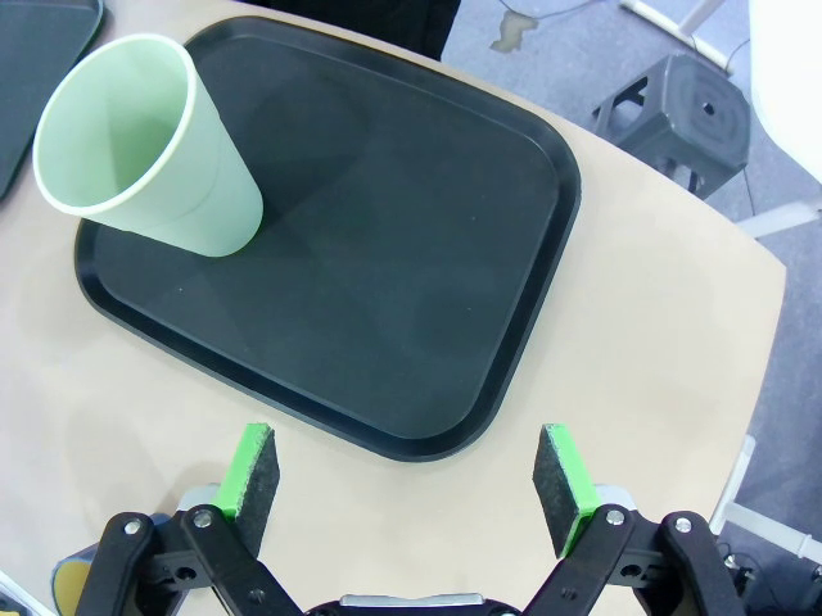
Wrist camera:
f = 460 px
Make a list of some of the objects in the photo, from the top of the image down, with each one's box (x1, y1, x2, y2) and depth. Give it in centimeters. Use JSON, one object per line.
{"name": "black tray", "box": [76, 18, 581, 461], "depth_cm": 31.6}
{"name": "light green cup", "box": [33, 35, 262, 257], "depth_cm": 22.0}
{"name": "gray plastic stool", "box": [593, 55, 750, 198], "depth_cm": 84.6}

